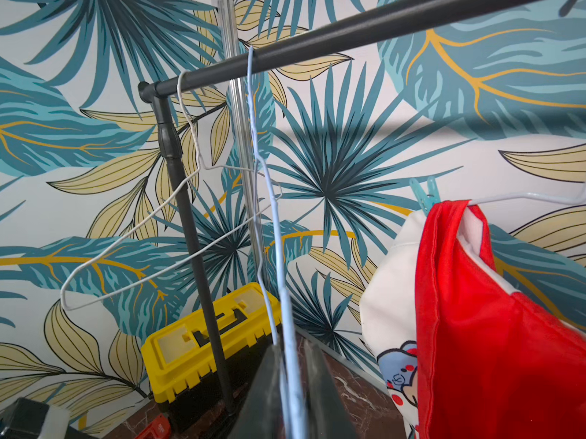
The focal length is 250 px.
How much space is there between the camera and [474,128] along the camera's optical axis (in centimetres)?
40.5

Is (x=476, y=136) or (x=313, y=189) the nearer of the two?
(x=476, y=136)

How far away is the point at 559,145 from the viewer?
346mm

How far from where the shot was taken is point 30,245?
489 mm

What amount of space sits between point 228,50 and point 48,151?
1.596 ft

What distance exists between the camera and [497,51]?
1.184 feet

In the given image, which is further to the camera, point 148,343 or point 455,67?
point 148,343

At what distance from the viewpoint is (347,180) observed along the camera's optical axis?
593 mm

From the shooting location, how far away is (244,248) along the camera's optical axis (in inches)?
35.01

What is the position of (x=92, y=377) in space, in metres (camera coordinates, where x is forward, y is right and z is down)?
(0.617, -0.503, 0.369)

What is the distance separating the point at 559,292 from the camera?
1.274 ft

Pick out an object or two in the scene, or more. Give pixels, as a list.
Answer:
- blue hanger (249, 95)

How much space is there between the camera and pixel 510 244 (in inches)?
16.32

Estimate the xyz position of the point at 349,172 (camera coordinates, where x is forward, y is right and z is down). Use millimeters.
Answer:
(584, 133, -104)

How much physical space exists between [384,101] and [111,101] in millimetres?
580

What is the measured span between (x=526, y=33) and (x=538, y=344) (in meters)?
0.398

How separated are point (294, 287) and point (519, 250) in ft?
1.981

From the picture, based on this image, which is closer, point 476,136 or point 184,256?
point 476,136
